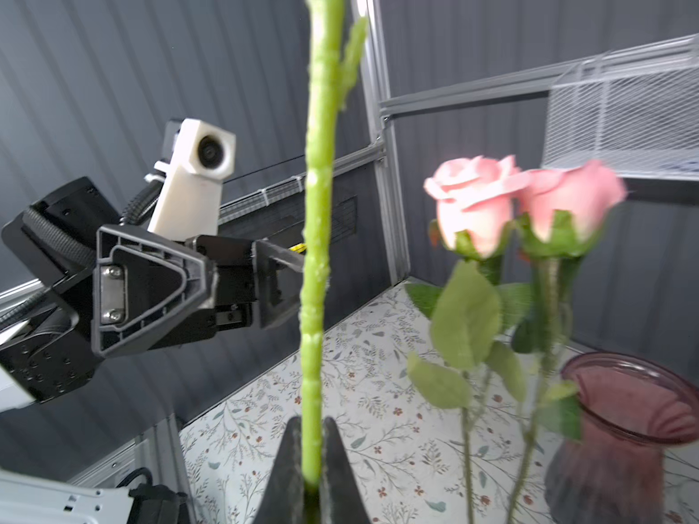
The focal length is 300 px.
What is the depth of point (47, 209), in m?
0.210
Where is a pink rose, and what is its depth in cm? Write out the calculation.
Position in the image: (470, 187)
Edges: (429, 178), (511, 216)
Span in pixels = sqrt((511 - 429)**2 + (216 - 178)**2) = 90 px
Physical span ~ 5.3 cm
Depth = focal length * physical span / span in pixels = 300 * 5.3 / 90 = 17.7 cm
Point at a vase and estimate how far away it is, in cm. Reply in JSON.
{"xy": [644, 412], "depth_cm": 29.6}
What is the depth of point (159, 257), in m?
0.147
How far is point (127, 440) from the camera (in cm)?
67.3
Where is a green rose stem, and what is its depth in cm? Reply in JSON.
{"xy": [545, 268], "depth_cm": 19.4}
